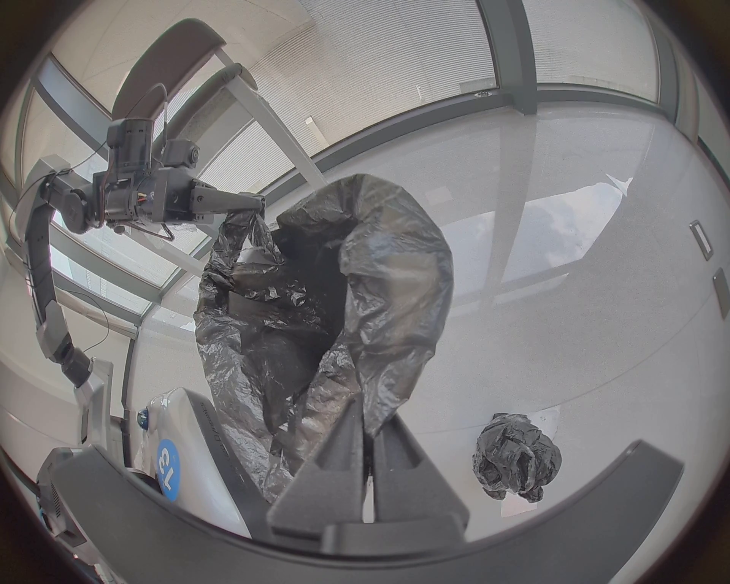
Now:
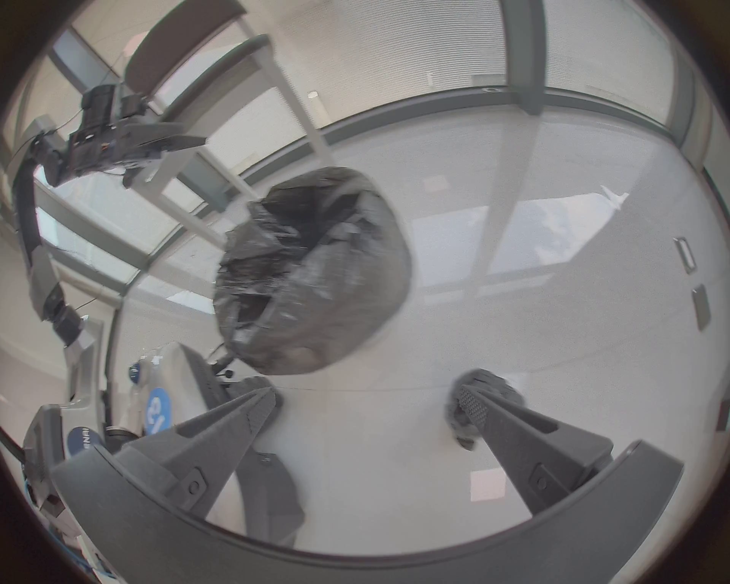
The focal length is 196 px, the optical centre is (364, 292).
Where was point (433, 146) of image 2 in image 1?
[434, 160]
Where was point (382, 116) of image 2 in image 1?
[378, 134]
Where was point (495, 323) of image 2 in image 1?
[520, 352]
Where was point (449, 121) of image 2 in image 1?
[447, 132]
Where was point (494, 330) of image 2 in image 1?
[519, 360]
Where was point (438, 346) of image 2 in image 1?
[458, 383]
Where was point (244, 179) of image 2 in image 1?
hidden
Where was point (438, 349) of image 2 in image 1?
[459, 386]
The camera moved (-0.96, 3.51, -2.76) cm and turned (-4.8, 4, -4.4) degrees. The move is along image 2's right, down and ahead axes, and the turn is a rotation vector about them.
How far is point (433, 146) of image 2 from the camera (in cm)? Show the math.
Same point in image 1: (434, 160)
Lens distortion: too large to triangulate
Estimated depth ≈ 50.9 cm
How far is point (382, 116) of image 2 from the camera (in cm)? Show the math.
Same point in image 1: (378, 134)
Lens distortion: too large to triangulate
Estimated depth ≈ 59.2 cm
